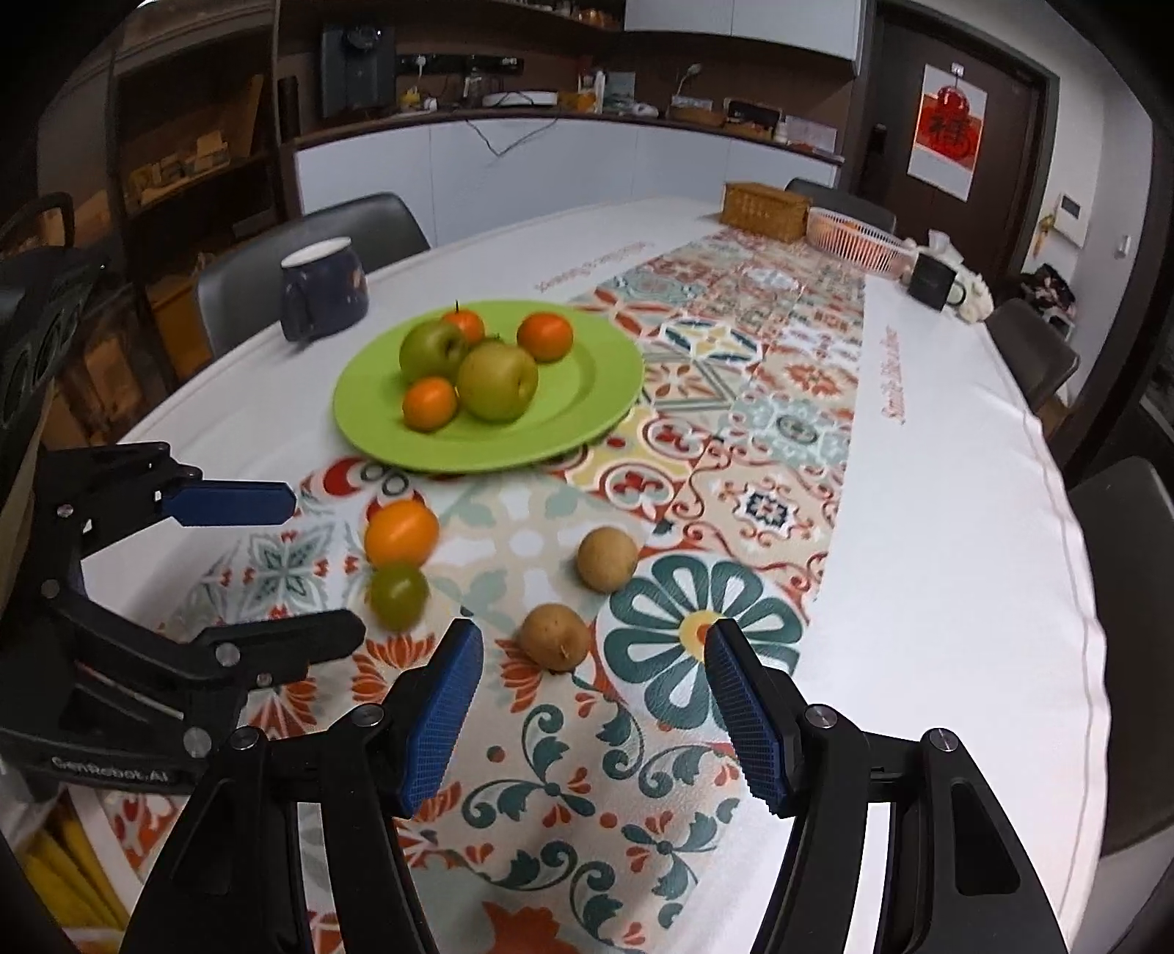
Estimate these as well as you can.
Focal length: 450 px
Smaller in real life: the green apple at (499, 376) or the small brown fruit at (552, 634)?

the small brown fruit

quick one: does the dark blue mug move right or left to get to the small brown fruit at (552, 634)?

right

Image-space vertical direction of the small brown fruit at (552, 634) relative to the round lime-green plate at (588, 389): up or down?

down

